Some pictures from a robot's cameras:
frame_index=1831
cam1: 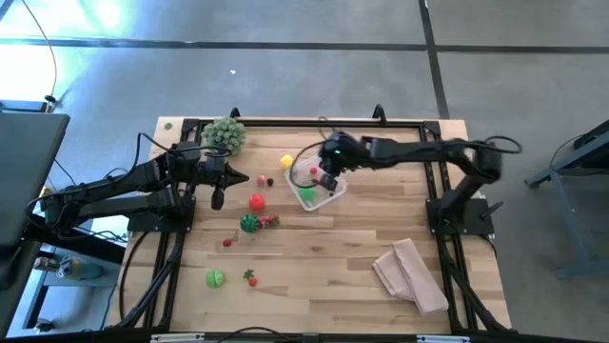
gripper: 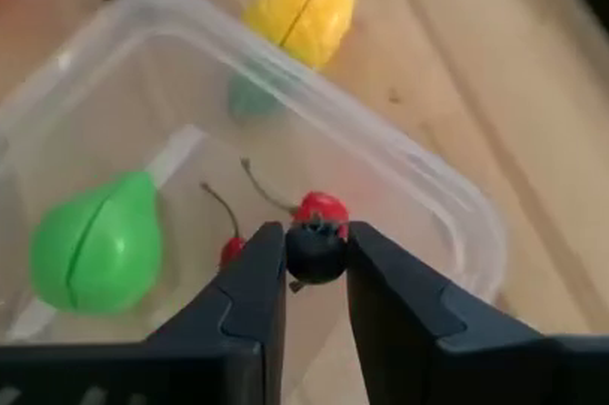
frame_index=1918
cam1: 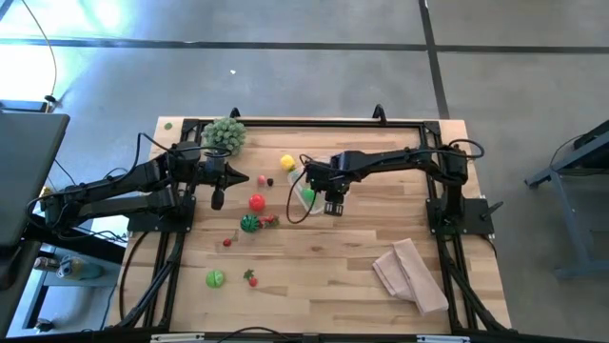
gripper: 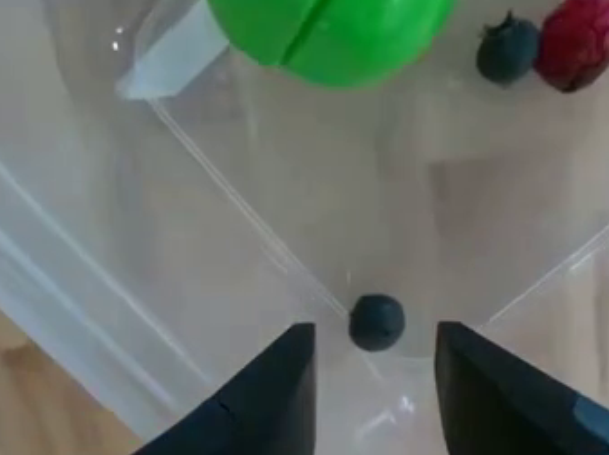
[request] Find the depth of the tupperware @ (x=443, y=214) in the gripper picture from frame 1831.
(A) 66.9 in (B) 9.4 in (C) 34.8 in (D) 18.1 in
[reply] (B) 9.4 in
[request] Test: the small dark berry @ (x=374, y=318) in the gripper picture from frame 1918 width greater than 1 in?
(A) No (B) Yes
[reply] (A) No
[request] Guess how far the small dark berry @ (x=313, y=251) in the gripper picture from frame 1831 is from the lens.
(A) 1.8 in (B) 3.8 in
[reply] (B) 3.8 in
